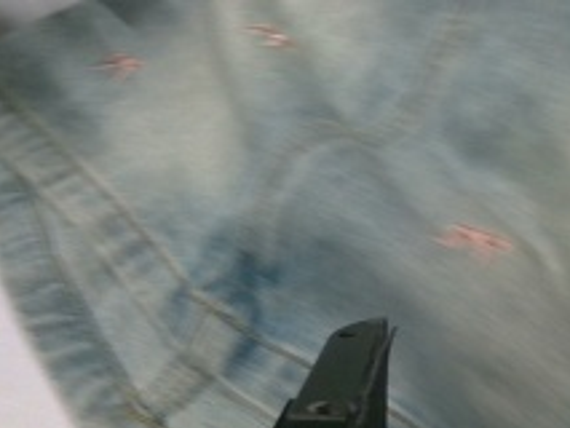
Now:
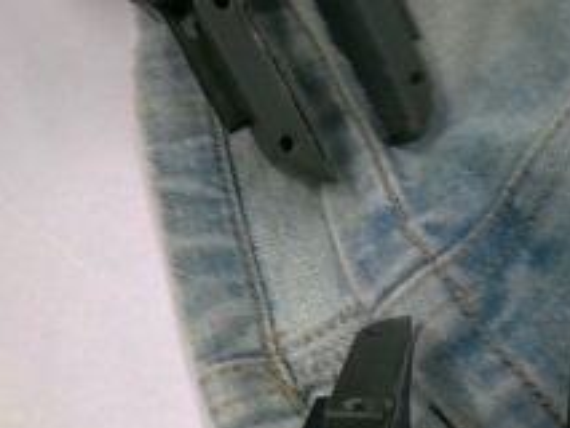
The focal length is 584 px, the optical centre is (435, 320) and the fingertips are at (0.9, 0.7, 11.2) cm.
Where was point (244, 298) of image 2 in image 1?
[106, 376]
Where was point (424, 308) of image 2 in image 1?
[214, 340]
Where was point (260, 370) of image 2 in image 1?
[125, 414]
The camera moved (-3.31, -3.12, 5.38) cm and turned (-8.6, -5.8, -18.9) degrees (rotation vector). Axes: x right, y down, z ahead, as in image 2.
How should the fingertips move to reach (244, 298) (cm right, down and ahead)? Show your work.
In image 1: (106, 376)
Lens distortion: small
Without the rotation = (106, 376) rotated by (8.6, 5.8, 18.9) degrees = (190, 193)
Shift in y = 193 - 298 = -105 px
Pixels from centre = 193 - 320 = -127 px
Depth = (focal length × move down - pixels from centre × move ahead) / shift = (584 × (-3.12) - (-127) × 5.38) / (-105) = (-1822.08 - (-683.26)) / (-105) = -1138.82 / (-105) = 10.8 cm
Right of the camera = (x - centre x) × depth / focal length = (244 - 435) × 10.8 / 584 = -3.5 cm
Down from the camera = (y - centre y) × depth / focal length = (298 - 320) × 10.8 / 584 = -0.4 cm
From the fingertips = (right, down, depth) - fingertips = (-3.5, -0.4, 10.8) - (0.9, 0.7, 11.2) = (-4.4, -1.1, -0.4) cm
Between the fingers? maybe
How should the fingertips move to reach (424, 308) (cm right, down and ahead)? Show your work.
In image 1: (214, 340)
Lens distortion: small
Without the rotation = (214, 340) rotated by (8.6, 5.8, 18.9) degrees = (295, 192)
Shift in x = 295 - 424 = -129 px
Pixels from centre = 295 - 435 = -140 px
Depth = (focal length × move right - pixels from centre × move ahead) / shift = (584 × (-3.31) - (-140) × 5.38) / (-129) = (-1933.04 - (-753.2)) / (-129) = -1179.84 / (-129) = 9.1 cm
Right of the camera = (x - centre x) × depth / focal length = (424 - 435) × 9.1 / 584 = -0.2 cm
Down from the camera = (y - centre y) × depth / focal length = (308 - 320) × 9.1 / 584 = -0.2 cm
From the fingertips = (right, down, depth) - fingertips = (-0.2, -0.2, 9.1) - (0.9, 0.7, 11.2) = (-1.1, -0.9, -2.1) cm
Between the fingers? maybe
